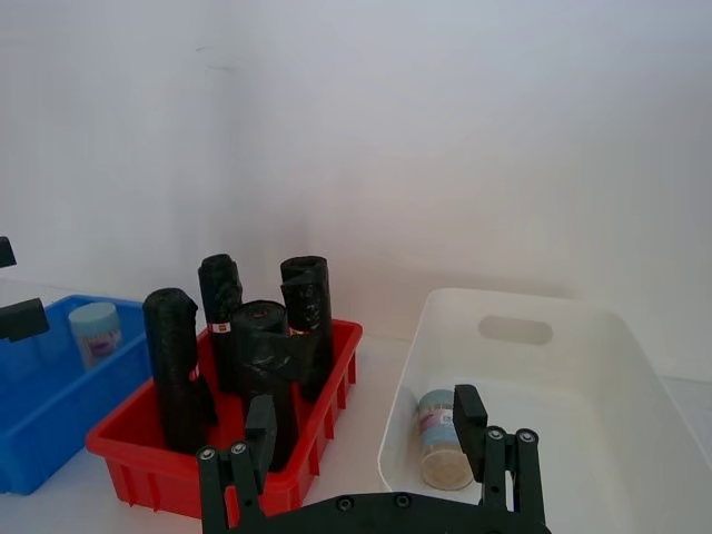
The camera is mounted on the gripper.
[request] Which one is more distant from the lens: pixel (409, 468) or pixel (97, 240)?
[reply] Farther: pixel (97, 240)
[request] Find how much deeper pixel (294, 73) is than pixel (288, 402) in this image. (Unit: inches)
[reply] I'd say 6.0 in.
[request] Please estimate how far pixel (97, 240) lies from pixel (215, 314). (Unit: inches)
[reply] About 14.6 in, straight-line.
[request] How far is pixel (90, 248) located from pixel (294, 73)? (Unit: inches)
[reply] Around 17.8 in.
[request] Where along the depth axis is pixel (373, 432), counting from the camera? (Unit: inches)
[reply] The depth is 17.5 in.
